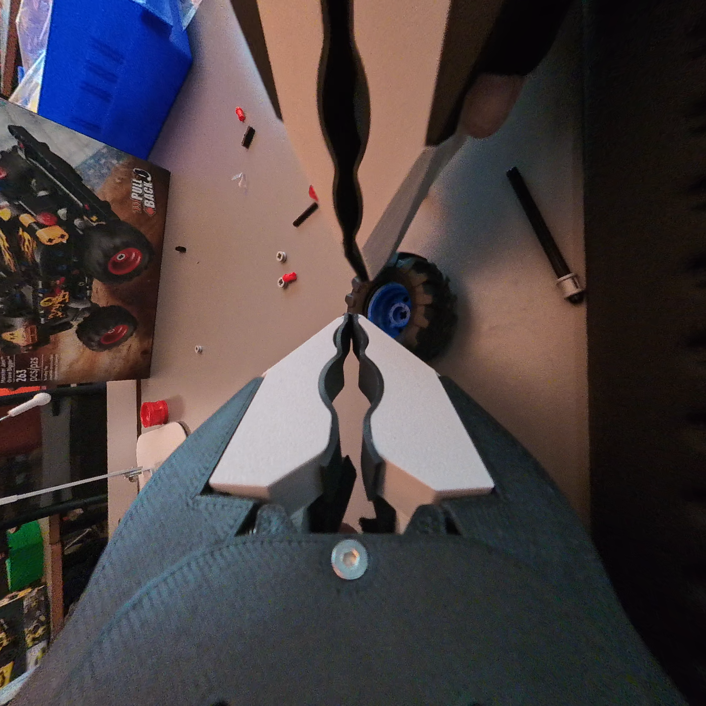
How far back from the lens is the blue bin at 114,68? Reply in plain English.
It's about 296 millimetres away.

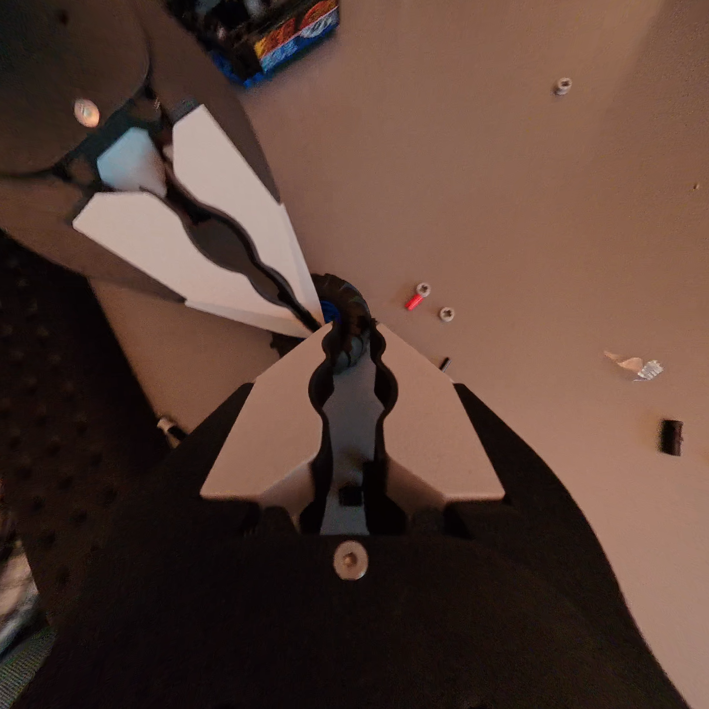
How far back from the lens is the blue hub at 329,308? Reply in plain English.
It's about 154 millimetres away.

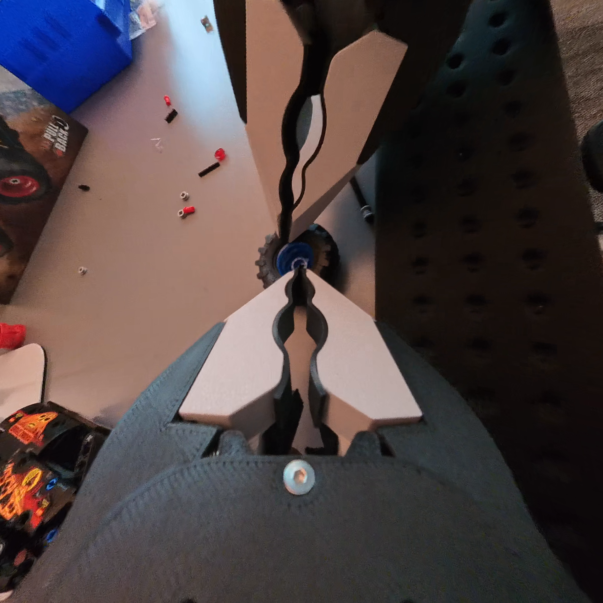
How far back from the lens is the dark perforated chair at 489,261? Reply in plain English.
It's about 125 millimetres away.

